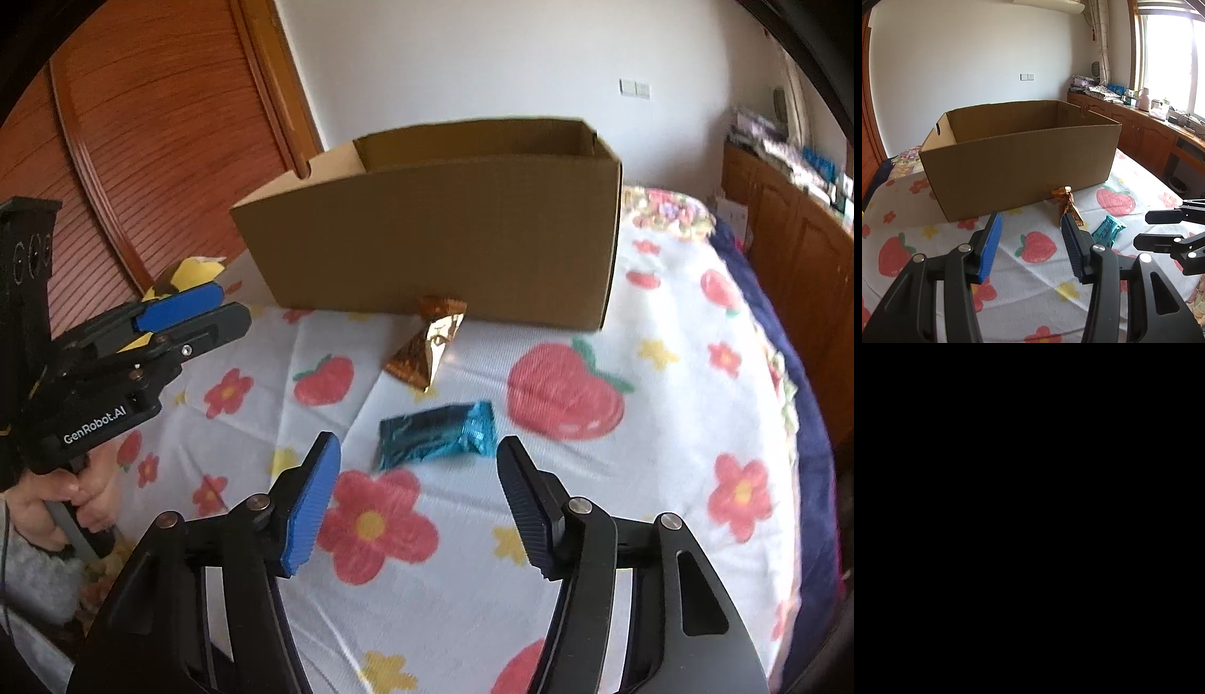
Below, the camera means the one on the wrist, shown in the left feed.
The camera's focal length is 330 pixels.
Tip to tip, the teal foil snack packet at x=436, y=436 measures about 6.6 cm.
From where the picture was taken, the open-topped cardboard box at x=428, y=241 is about 19.6 cm away.
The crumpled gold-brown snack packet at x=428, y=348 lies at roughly 20.8 cm from the camera.
